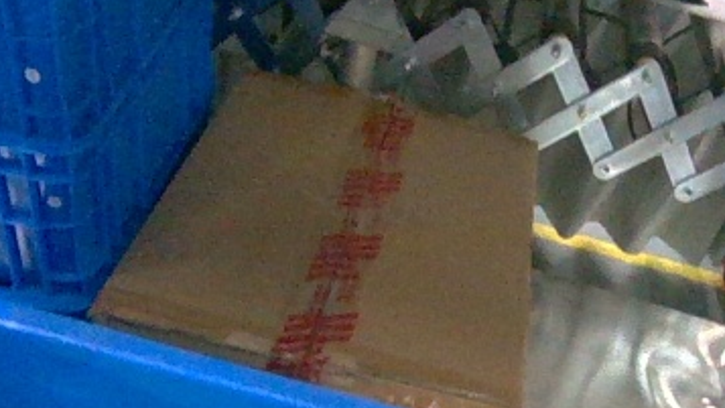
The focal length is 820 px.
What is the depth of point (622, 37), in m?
1.007
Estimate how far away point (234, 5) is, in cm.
101.2
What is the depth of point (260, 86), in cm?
94.8
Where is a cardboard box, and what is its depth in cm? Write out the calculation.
Pixel: (340, 238)
Edges: (189, 161), (522, 347)
Apparent size = √((522 - 189)² + (347 - 161)²) = 381 px
Physical size ≈ 38.8 cm
Distance = focal length × physical size / apparent size = 820 × 38.8 / 381 = 83.5 cm
